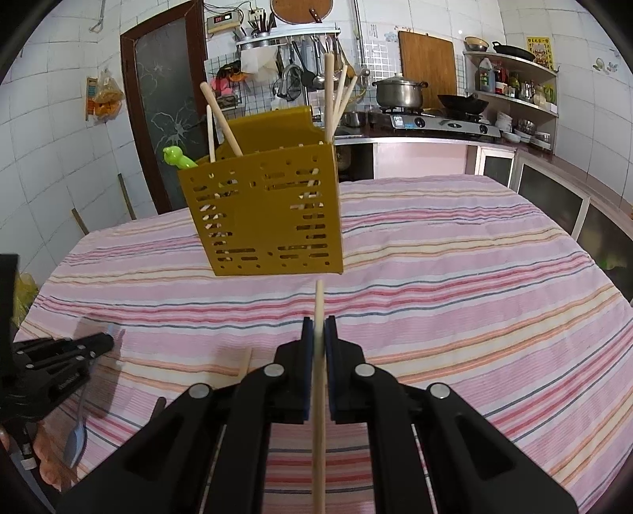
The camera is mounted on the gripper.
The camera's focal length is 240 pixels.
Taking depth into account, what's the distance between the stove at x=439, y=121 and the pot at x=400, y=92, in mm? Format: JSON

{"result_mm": 236}

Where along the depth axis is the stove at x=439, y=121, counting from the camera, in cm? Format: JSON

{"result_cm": 93.3}

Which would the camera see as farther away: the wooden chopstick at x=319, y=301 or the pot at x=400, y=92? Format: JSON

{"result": "pot"}

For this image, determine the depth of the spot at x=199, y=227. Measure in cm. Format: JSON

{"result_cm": 23.4}

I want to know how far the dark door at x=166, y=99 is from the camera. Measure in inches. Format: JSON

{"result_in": 43.5}

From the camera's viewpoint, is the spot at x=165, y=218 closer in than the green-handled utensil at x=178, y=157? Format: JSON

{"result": false}

